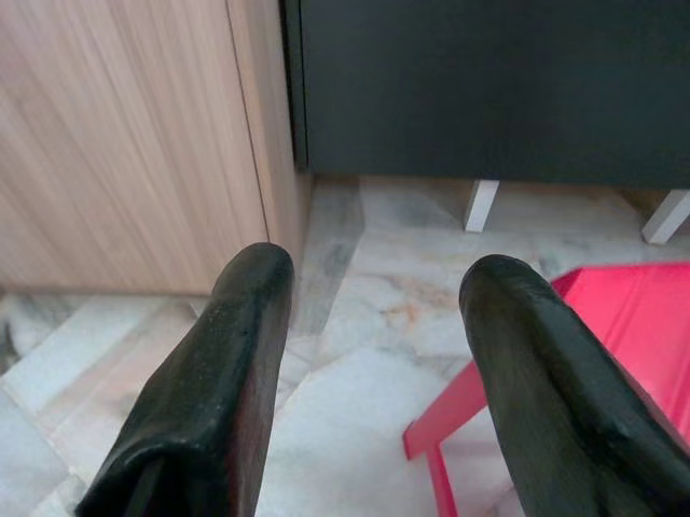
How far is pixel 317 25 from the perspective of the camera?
0.550m

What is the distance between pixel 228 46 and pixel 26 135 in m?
0.281

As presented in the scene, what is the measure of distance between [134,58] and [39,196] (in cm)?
27.8

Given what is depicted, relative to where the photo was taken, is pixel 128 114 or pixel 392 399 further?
pixel 392 399

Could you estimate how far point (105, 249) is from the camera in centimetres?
65.6

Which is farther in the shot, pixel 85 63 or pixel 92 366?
pixel 92 366

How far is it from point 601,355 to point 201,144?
50.0 centimetres

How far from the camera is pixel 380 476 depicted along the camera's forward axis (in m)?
0.629

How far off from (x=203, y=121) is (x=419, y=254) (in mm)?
560

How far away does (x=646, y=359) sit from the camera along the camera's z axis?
0.860 feet

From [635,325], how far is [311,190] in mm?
751

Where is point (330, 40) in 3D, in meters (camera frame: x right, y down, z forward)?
(-0.021, -0.285, 0.564)

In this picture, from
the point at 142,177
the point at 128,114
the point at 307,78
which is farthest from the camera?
the point at 307,78

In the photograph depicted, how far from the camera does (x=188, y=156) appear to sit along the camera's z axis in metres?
0.512

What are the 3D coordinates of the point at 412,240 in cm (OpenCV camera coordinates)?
(14.3, -3.9, 94.2)

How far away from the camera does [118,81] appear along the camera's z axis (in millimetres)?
442

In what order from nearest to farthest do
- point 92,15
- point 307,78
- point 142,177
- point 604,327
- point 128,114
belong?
point 604,327 < point 92,15 < point 128,114 < point 142,177 < point 307,78

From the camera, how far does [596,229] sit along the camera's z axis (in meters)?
0.966

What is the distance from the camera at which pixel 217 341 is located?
6.5cm

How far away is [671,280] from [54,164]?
64.6 cm

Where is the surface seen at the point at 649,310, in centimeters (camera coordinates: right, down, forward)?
(20.3, 3.5, 28.7)

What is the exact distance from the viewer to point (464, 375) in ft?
1.545
